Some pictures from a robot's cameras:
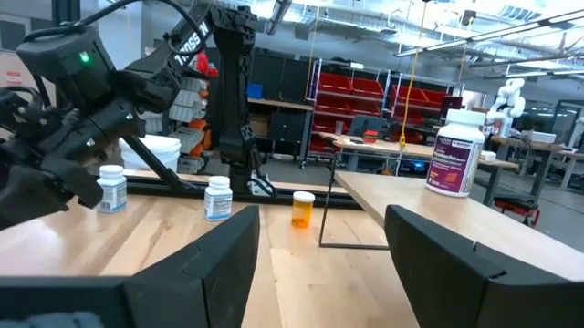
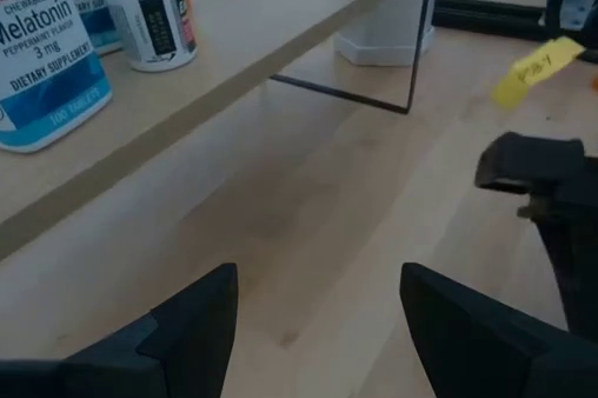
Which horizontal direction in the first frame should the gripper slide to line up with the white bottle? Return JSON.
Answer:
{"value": "right"}
